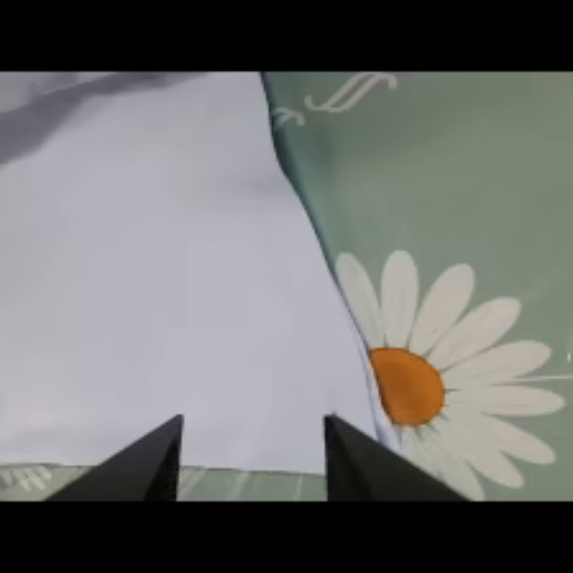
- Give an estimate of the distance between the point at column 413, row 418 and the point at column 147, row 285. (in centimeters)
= 13.9
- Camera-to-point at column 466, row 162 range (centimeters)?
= 19.1
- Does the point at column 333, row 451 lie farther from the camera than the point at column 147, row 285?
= No.
